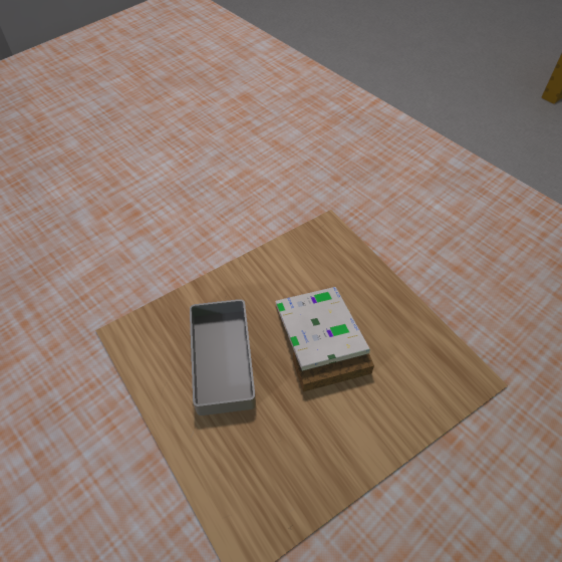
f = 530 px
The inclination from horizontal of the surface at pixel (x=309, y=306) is 14°.
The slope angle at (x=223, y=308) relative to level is 88°.
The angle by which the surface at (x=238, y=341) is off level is 0°.
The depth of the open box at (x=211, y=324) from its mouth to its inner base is 2.0 cm.
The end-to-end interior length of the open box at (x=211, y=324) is 10.4 cm.
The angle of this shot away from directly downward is 36°.
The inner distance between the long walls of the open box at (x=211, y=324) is 5.2 cm.
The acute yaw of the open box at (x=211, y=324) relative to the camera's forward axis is 8°.
